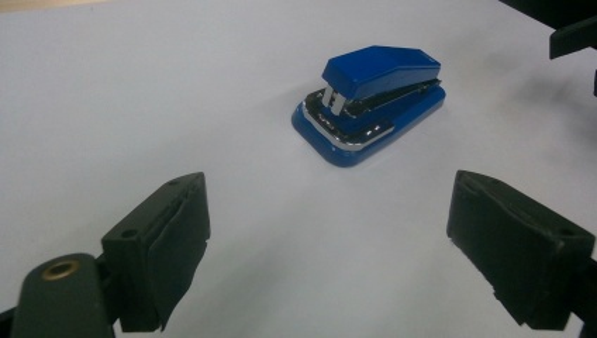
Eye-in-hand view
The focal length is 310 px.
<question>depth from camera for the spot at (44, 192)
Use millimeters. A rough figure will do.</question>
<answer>153mm</answer>
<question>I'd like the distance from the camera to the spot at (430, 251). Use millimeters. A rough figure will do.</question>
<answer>172mm</answer>
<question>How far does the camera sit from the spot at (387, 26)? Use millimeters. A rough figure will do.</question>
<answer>334mm</answer>
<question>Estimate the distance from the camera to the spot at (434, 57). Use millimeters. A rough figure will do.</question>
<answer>311mm</answer>
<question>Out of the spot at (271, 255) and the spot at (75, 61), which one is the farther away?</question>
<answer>the spot at (75, 61)</answer>
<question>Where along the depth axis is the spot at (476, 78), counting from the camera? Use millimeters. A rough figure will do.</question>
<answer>301mm</answer>
